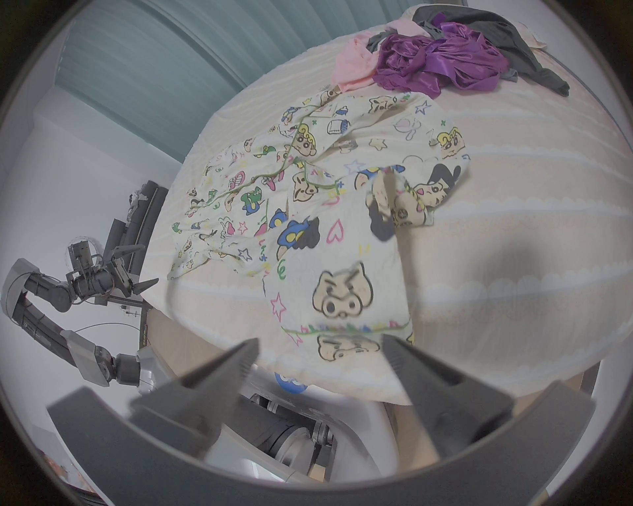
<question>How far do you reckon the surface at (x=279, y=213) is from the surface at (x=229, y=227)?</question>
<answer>My estimate is 113 millimeters.</answer>
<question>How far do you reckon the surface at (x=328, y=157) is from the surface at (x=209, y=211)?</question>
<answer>My estimate is 283 millimeters.</answer>
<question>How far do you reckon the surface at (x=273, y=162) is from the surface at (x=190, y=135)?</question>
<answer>My estimate is 2156 millimeters.</answer>
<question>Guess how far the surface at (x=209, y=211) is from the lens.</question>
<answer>338 millimeters from the camera.</answer>
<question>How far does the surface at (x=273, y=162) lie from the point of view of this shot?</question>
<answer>I'd say 266 millimeters.</answer>
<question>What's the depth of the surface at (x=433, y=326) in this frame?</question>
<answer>That's 115 millimeters.</answer>
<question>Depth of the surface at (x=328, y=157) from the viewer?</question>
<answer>The surface at (x=328, y=157) sits about 221 millimeters away.</answer>
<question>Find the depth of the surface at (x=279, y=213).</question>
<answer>Estimated at 224 millimeters.</answer>
